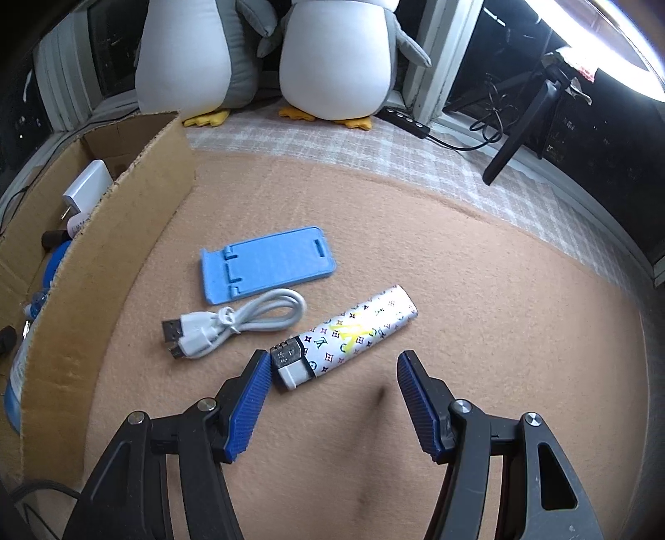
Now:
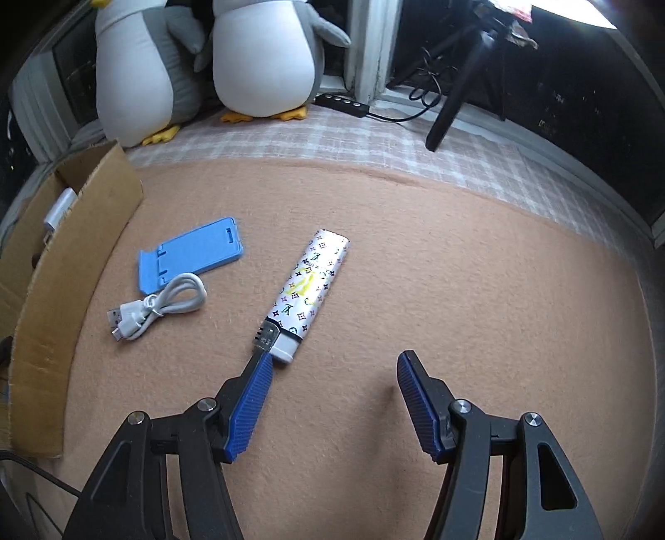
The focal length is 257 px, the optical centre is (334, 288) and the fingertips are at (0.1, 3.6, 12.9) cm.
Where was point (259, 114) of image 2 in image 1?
[324, 116]
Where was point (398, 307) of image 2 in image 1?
[477, 336]
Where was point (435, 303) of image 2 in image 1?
[503, 335]
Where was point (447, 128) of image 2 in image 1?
[503, 166]
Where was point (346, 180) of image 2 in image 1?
[424, 206]
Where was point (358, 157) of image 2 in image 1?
[430, 183]
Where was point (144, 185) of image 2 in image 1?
[196, 170]
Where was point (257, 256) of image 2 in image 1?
[350, 275]
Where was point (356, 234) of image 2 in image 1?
[441, 264]
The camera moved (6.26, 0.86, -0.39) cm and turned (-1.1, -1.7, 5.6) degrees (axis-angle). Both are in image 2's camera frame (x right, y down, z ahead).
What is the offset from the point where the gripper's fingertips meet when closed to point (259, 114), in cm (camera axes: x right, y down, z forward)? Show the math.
In image 1: (324, 116)
Lens distortion: too large to triangulate
Depth by eye: about 22.9 cm
Right of the camera: about -8.3 cm
Down from the camera: about -19.4 cm
From the fingertips = (right, down, depth) - fingertips = (-8.3, -19.4, 22.9) - (0.1, 3.6, 12.9) = (-8.4, -23.0, 10.0) cm
If I closed now, would that point be between the fingertips? no
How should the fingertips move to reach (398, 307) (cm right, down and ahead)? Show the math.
In image 1: (477, 336)
Lens distortion: too large to triangulate
Depth by eye: about 14.8 cm
Right of the camera = (x - centre x) * depth / focal length = (398 - 334) * 14.8 / 257 = 3.7 cm
Down from the camera = (y - centre y) * depth / focal length = (307 - 288) * 14.8 / 257 = 1.1 cm
From the fingertips = (right, down, depth) - fingertips = (3.7, 1.1, 14.8) - (0.1, 3.6, 12.9) = (3.6, -2.5, 1.9) cm
If I closed now, would that point be between the fingertips? no
